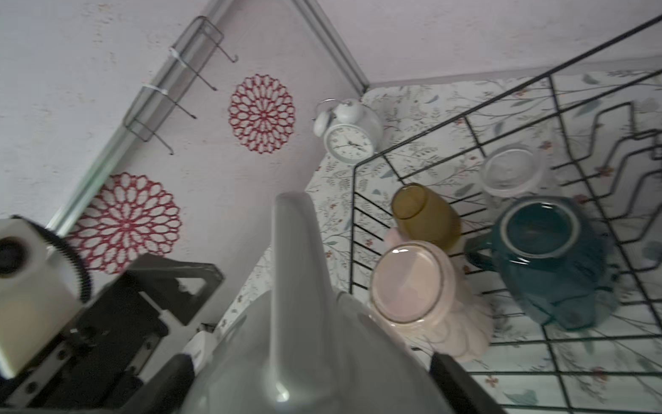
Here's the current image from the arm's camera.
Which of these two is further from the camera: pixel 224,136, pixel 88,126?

Pixel 224,136

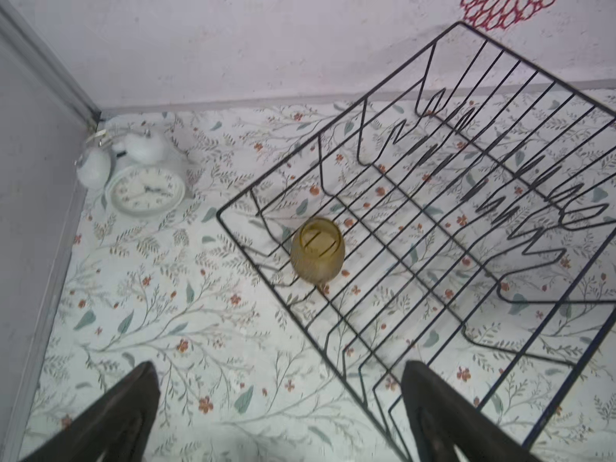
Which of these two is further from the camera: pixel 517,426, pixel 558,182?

Pixel 558,182

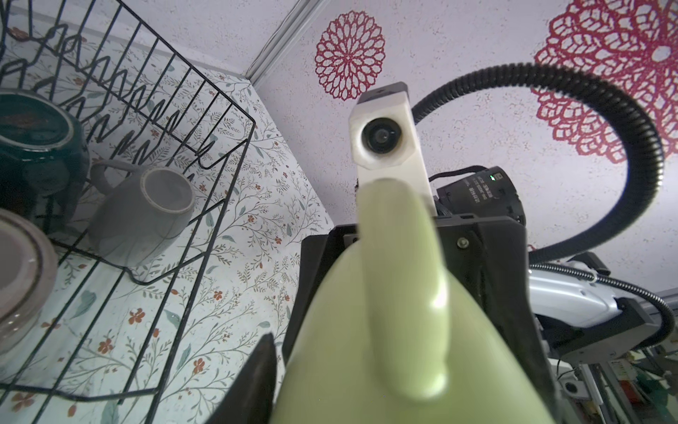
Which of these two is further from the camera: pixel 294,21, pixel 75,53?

Pixel 294,21

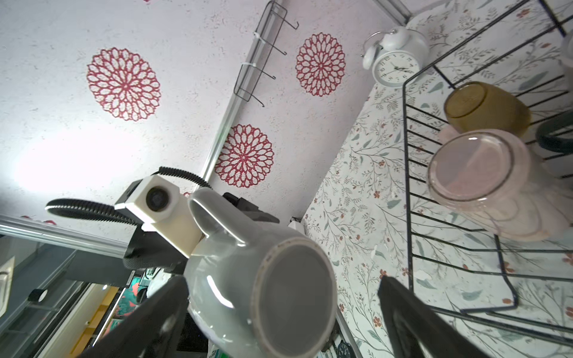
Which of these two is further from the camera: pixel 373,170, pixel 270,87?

Pixel 270,87

